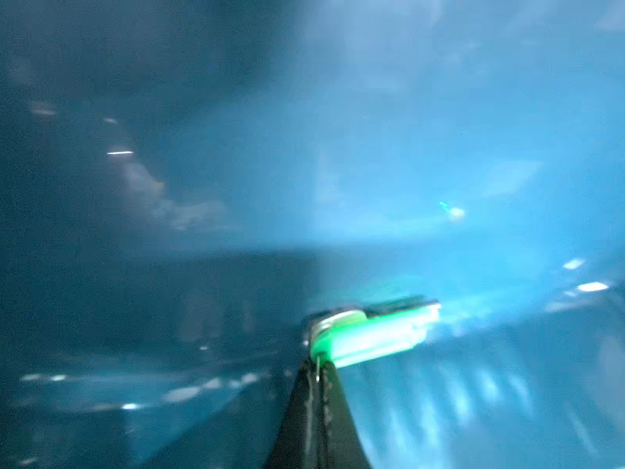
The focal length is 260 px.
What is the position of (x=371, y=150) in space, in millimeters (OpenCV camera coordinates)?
(12, -16, 53)

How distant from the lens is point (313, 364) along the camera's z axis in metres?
0.104

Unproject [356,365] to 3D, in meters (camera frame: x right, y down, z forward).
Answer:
(0.021, 0.058, 0.125)

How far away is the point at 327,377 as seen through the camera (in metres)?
0.082

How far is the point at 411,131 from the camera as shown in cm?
5.2

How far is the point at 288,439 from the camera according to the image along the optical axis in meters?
0.063

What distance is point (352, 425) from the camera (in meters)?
0.069

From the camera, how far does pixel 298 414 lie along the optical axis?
0.071m

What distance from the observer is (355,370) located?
12.5cm

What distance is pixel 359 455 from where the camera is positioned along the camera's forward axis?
0.200ft

